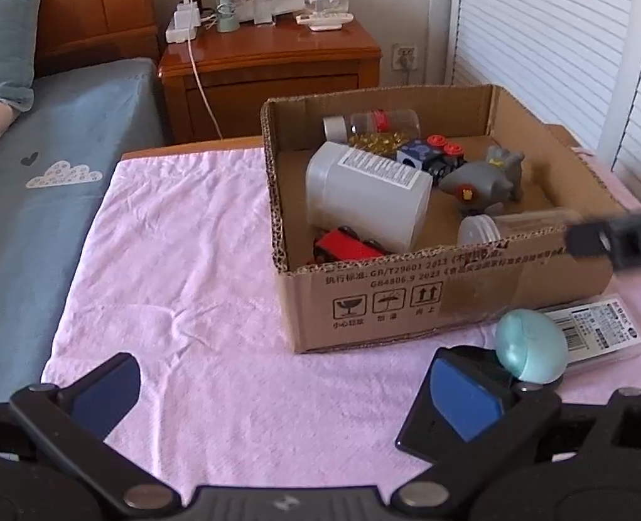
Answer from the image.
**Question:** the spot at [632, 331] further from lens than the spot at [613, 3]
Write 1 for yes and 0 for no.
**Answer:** 0

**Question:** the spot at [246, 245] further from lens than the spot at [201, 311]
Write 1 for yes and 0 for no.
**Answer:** 1

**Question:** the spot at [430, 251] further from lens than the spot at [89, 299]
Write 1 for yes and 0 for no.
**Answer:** 0

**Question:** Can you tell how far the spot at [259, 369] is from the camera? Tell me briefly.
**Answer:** Approximately 29.8 cm.

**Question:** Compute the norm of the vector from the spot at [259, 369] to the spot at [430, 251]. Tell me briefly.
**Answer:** Close to 13.2 cm.

